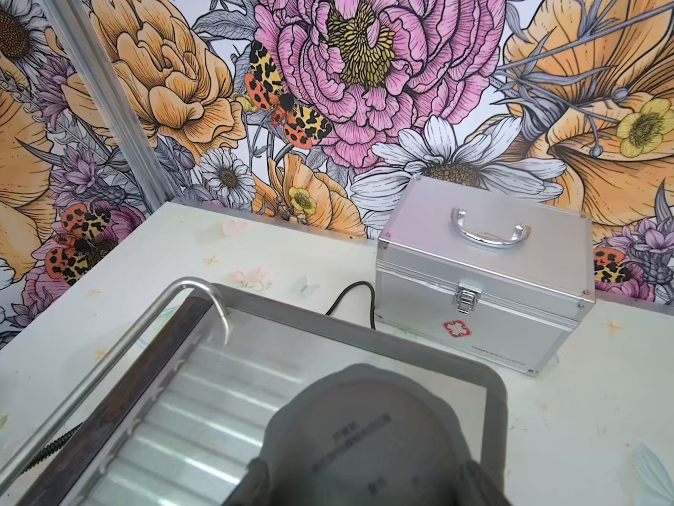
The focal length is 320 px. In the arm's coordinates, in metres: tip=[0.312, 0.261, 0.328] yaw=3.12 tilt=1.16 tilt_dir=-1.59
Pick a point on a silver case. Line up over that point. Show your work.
Silver case: pixel (529, 282)
Where the gripper would land: (367, 475)
Error right in the picture ≈ 0.185 m
Error up in the picture ≈ 0.228 m
Picture right, in the arm's axes = (cos(yaw), sin(yaw)) = (cos(3.12), sin(3.12)) = (-1.000, 0.022)
Picture up, in the arm's axes = (-sin(yaw), cos(yaw)) = (-0.022, -1.000)
Move = error right × picture right + error up × picture up = 0.185 × (-1.000, 0.022) + 0.228 × (-0.022, -1.000) = (-0.190, -0.224) m
Goal = tip + move = (0.312, 0.261) + (-0.190, -0.224) = (0.122, 0.037) m
Distance to move = √((-0.190)² + (-0.224)²) = 0.294 m
Lined up already (within 0.02 m)? 0.294 ≥ 0.02, so no
